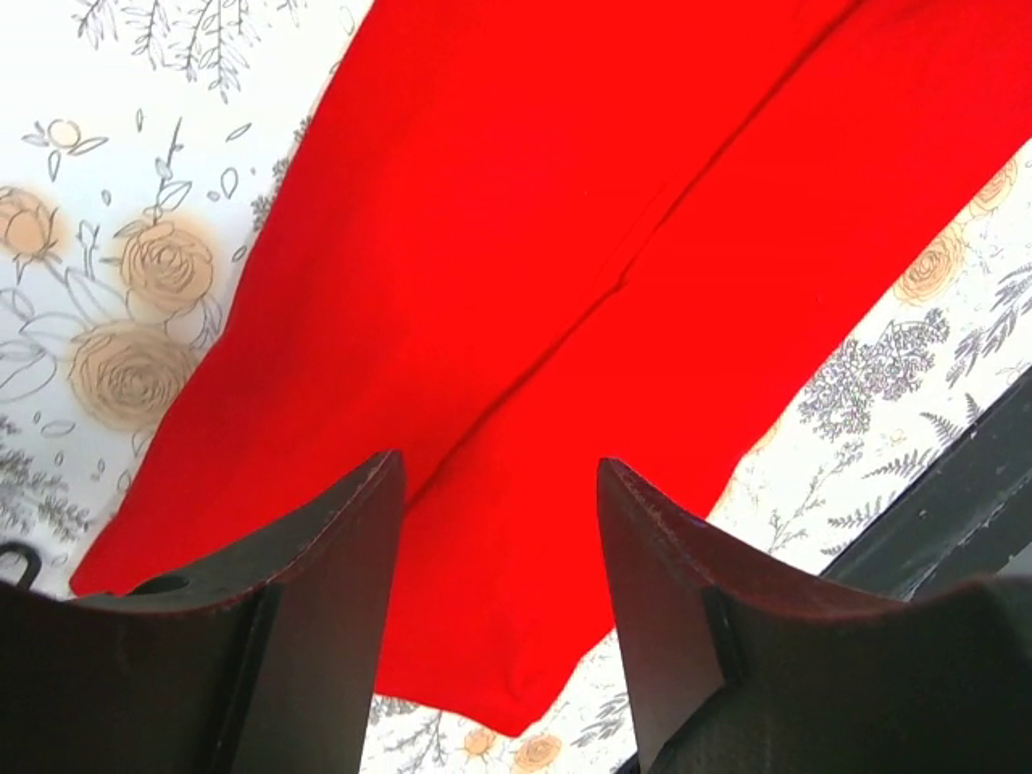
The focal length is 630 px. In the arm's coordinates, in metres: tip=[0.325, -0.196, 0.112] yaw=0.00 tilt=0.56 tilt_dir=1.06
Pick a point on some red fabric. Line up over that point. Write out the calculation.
Red fabric: at (574, 233)
Going straight down, the gripper lands at: (427, 348)
Error right in the picture ~ 0.055 m
Error up in the picture ~ 0.040 m
Picture right, in the arm's axes = (cos(yaw), sin(yaw)) = (cos(0.00), sin(0.00)) = (1.000, 0.000)
Picture up, in the arm's axes = (-sin(yaw), cos(yaw)) = (0.000, 1.000)
Move = error right * picture right + error up * picture up = 0.055 * (1.000, 0.000) + 0.040 * (0.000, 1.000) = (0.055, 0.040) m
New position = tip + move = (0.325, -0.196) + (0.055, 0.040) = (0.380, -0.156) m
Distance to move = sqrt(0.055**2 + 0.040**2) = 0.068 m
Lined up before the move (within 0.02 m)? 0.068 >= 0.02, so no
